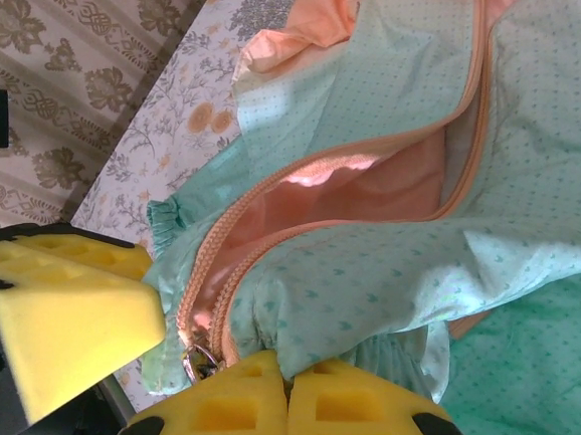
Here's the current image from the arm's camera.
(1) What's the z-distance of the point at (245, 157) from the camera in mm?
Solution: 386
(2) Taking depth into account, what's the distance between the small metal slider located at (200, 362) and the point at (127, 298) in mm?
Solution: 25
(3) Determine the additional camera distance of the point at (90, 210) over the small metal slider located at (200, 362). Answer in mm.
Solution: 423
